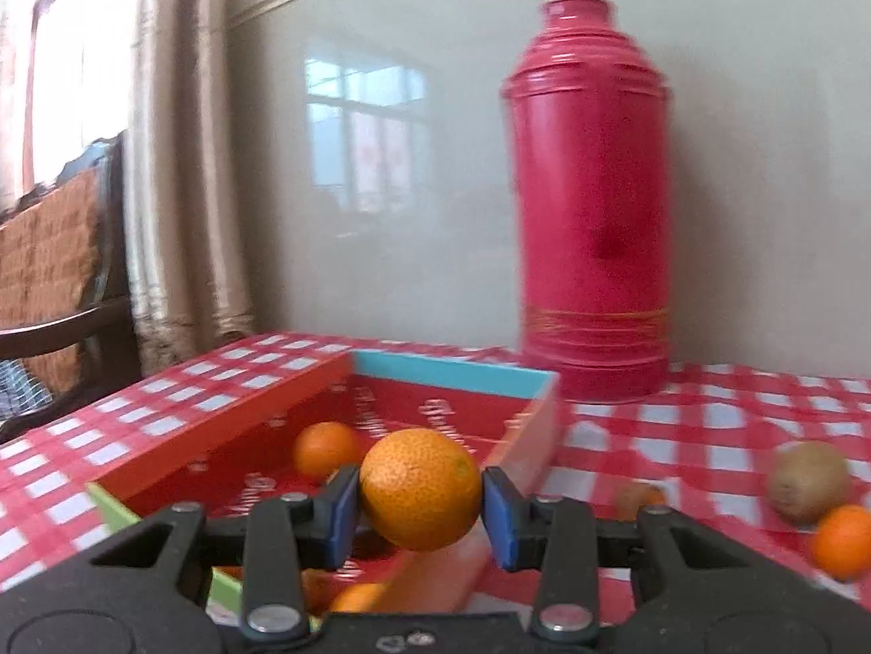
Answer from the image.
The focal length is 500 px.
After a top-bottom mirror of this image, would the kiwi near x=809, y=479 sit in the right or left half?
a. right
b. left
a
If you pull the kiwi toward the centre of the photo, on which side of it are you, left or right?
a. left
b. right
a
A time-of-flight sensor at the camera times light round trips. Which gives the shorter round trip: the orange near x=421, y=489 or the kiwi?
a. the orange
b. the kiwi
a
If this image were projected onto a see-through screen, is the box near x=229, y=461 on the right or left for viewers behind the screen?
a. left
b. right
b
